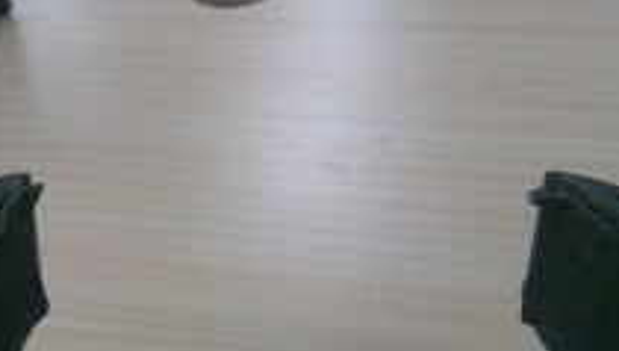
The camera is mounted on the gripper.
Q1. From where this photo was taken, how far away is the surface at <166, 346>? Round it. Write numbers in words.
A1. Eighteen centimetres.

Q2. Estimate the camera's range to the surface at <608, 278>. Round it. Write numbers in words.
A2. Nine centimetres.

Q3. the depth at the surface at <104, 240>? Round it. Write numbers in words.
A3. Twenty-two centimetres.

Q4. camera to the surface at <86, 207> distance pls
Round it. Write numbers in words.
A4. Twenty-three centimetres.

